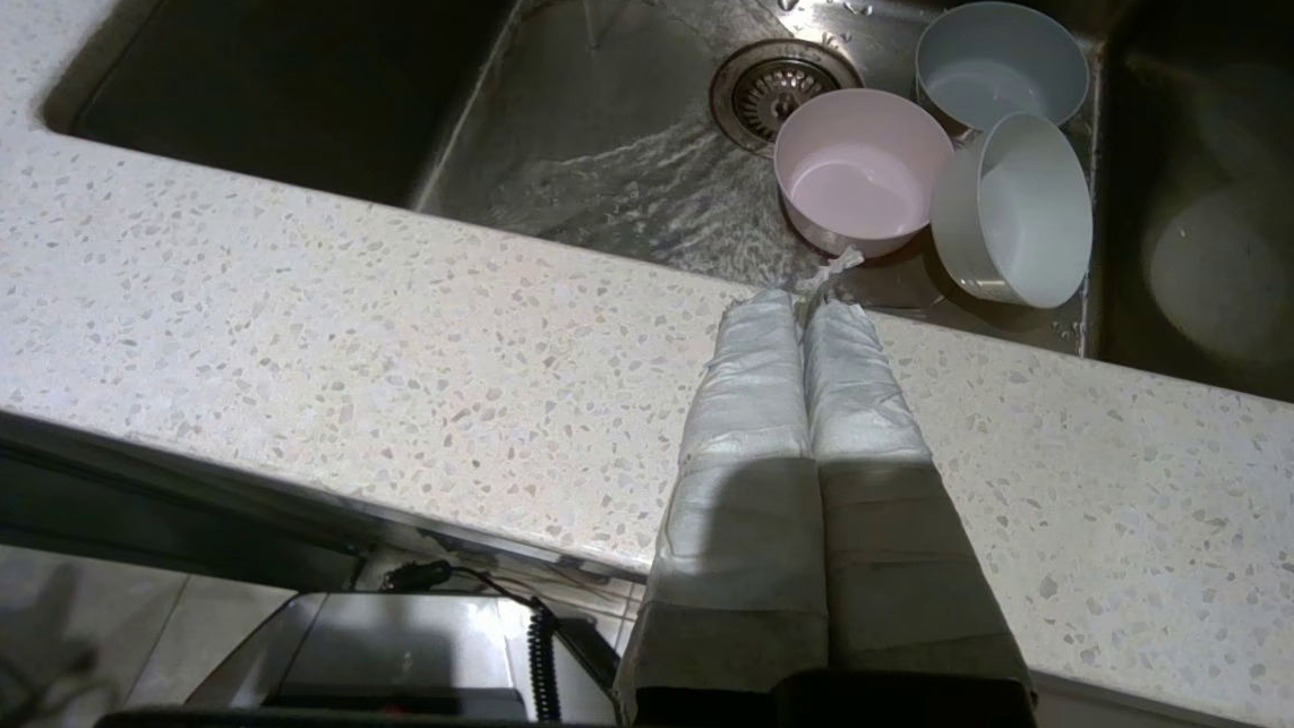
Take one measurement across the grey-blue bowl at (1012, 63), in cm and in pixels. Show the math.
True size ≈ 11.4 cm
Opposite edges: (916, 70), (1085, 59)
Apparent size = √((1085 - 916)² + (70 - 59)²) = 169 px
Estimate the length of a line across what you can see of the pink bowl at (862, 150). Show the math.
True size ≈ 11.2 cm
Opposite edges: (827, 249), (884, 92)
Apparent size = √((884 - 827)² + (249 - 92)²) = 167 px
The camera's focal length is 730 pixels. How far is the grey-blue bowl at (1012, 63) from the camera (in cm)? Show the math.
Depth = focal length · true size / apparent size = 730 · 11.4 / 169 = 49.2 cm
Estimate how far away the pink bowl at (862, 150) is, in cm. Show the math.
Depth = focal length · true size / apparent size = 730 · 11.2 / 167 = 49.0 cm
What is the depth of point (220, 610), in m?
0.956
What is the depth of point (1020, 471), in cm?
21.3
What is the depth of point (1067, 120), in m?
0.513
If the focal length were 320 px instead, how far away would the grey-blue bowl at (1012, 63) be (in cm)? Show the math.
Depth = focal length · true size / apparent size = 320 · 11.4 / 169 = 21.6 cm
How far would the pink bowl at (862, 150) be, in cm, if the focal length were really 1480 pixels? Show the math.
Depth = focal length · true size / apparent size = 1480 · 11.2 / 167 = 99.3 cm
